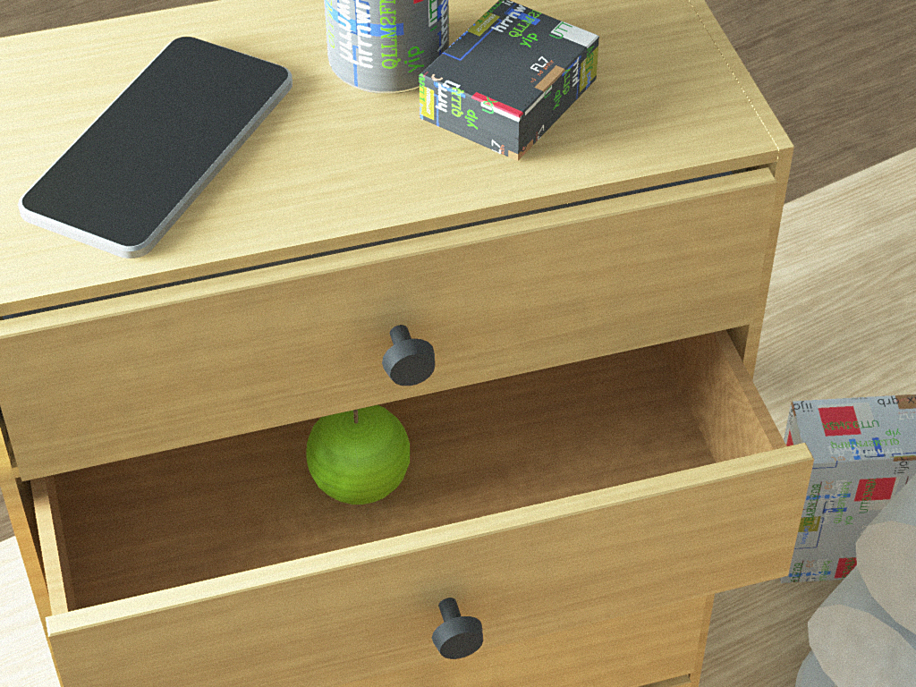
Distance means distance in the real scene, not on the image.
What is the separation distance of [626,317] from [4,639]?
2.323 ft

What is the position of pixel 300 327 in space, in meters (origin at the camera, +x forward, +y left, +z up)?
(0.938, 0.080, 0.008)

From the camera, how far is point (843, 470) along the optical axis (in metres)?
1.411

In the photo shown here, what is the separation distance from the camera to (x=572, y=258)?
0.957 m

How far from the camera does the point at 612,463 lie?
1124 millimetres

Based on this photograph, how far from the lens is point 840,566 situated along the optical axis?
1.505 metres

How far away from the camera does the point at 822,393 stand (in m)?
1.657

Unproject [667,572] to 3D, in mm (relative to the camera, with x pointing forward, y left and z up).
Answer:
(1030, -117, -128)

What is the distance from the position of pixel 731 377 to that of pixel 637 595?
0.137 meters

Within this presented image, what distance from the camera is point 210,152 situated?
946 mm

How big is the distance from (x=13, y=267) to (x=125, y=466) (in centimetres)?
24.9

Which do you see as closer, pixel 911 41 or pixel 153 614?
pixel 153 614

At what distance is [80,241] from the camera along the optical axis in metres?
0.911

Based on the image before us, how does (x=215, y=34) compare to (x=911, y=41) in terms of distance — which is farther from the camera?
(x=911, y=41)

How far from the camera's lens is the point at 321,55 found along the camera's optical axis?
101.2 centimetres

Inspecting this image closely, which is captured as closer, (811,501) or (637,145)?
(637,145)

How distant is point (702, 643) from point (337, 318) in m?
0.488
